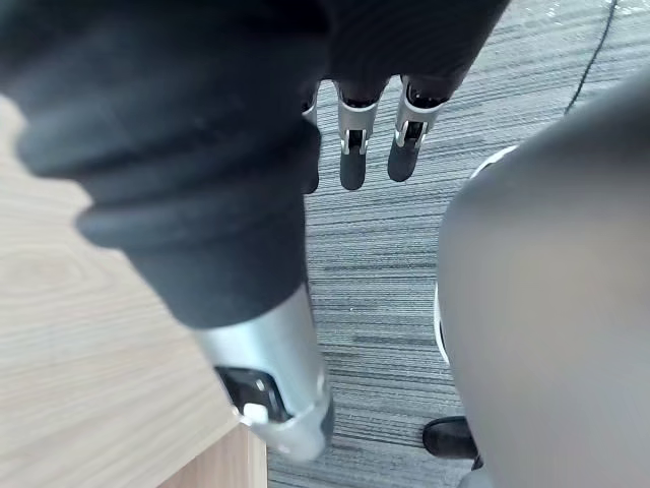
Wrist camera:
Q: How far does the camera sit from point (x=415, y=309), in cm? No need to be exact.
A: 58
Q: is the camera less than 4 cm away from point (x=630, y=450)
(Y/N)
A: N
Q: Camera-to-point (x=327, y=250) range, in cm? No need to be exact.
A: 65
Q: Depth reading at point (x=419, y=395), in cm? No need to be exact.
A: 58
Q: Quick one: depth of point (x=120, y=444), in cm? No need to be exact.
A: 36
